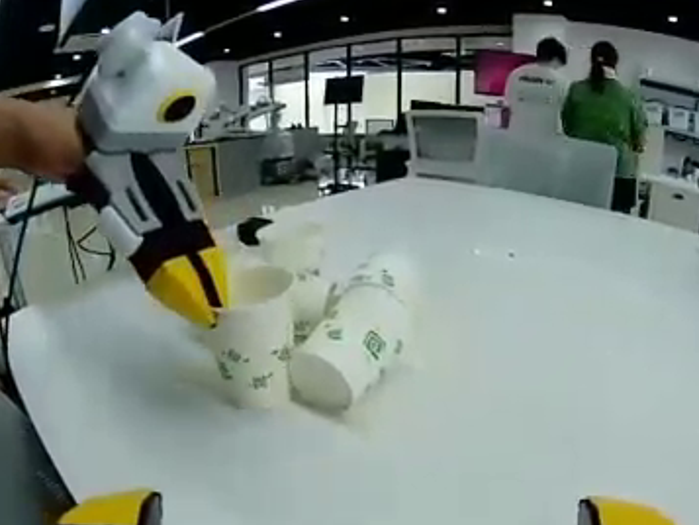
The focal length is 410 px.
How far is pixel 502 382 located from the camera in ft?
0.900

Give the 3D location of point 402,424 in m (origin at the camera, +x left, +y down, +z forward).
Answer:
(-0.033, 0.102, 0.246)

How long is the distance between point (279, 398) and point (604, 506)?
0.223 metres

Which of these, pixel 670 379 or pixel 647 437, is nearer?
pixel 647 437

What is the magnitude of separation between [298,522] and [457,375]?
156 mm

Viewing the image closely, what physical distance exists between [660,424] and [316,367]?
250 mm

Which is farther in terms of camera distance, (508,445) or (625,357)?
(625,357)

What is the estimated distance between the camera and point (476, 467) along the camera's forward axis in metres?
0.210

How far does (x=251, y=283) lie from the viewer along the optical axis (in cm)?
29.9

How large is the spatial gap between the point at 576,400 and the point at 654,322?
0.166 meters

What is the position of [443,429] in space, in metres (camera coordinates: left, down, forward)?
(-0.058, 0.105, 0.239)

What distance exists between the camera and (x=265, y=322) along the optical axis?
25.0 cm

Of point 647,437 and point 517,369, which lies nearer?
point 647,437

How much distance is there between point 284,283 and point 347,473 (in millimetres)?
134

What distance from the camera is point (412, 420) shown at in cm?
24.8

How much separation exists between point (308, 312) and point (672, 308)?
38.3cm

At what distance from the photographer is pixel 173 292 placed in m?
0.233

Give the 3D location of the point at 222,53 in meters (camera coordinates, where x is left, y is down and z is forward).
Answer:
(1.711, -2.796, 4.846)

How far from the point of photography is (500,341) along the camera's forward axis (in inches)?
12.51

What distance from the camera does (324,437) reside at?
0.781ft

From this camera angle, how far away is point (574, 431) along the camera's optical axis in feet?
0.733
